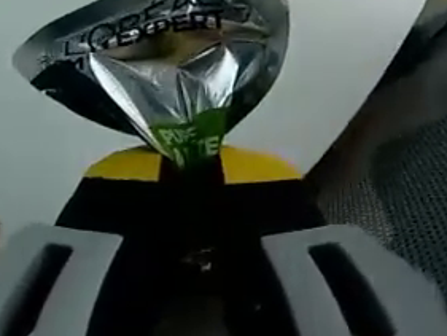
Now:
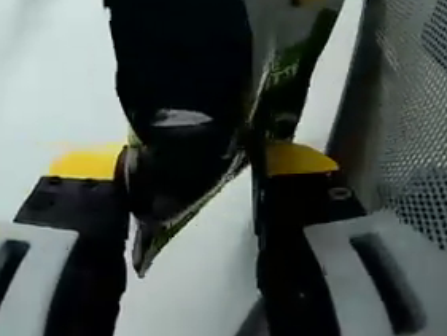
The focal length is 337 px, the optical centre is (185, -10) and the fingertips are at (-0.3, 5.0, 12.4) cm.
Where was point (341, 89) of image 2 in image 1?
[323, 152]
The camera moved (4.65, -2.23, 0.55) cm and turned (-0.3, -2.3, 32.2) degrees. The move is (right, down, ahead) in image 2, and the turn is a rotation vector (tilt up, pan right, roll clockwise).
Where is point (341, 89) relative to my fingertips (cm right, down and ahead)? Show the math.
In image 1: (323, 152)
Lens distortion: too large to triangulate
Depth by eye: about 17.8 cm
Right of the camera: about 9.2 cm
Down from the camera: about 5.8 cm
Offset = (right, down, depth) - fingertips = (9.2, 5.8, 17.8) - (-0.3, 5.0, 12.4) = (9.5, 0.8, 5.4) cm
Between the fingers? no
